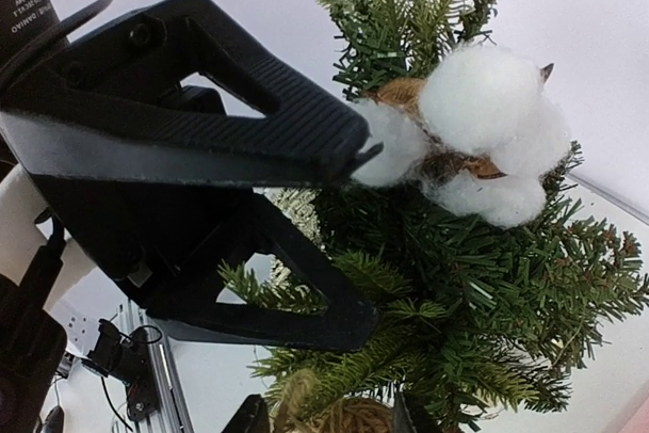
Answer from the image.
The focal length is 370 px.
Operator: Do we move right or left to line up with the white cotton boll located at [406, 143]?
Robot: The answer is right.
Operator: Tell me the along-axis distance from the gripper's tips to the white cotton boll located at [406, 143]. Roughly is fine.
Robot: Close to 2 in.
